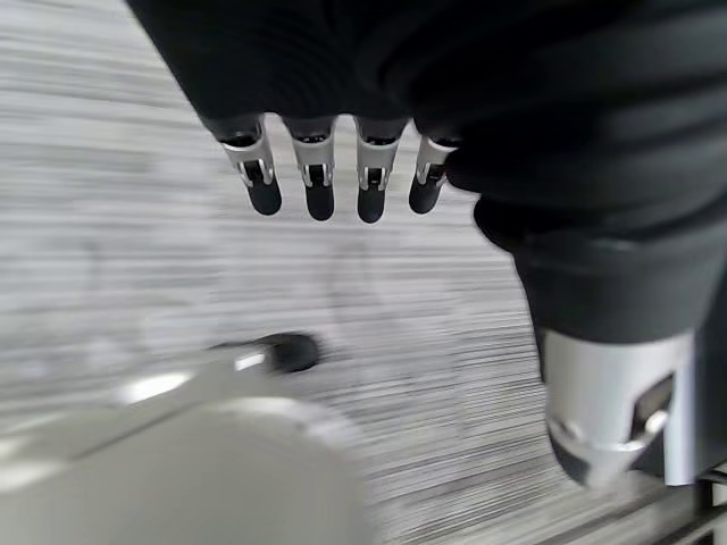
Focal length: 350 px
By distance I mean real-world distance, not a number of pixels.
How far is the spot at (147,294) located from the spot at (458,461)? Round it.
=> 25 inches.
How far is the spot at (340,307) located from the spot at (278,220)? Round it.
=> 7 inches.
How far is the spot at (458,514) located from the spot at (387,277)? Round it.
=> 19 inches.
How far back from the lens is the spot at (147,294)? Round it.
=> 21 inches.
